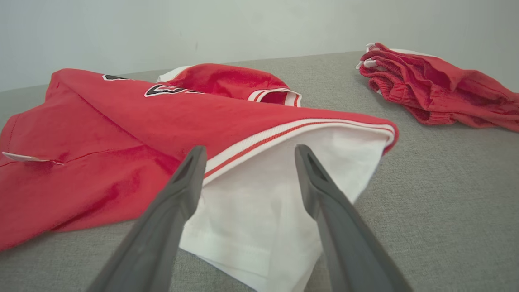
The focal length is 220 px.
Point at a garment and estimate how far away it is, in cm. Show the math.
Position in the image: (448, 94)
Edge pixels: (438, 124), (458, 68)
Apparent span = sqrt((458 - 438)^2 + (124 - 68)^2) = 59 px
Real span ≈ 6.0 cm
Distance from the camera = focal length * real span / apparent span = 220 * 6.0 / 59 = 22.4 cm
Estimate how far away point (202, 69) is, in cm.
26.1
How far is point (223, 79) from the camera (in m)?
0.264
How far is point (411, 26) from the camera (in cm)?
57.8
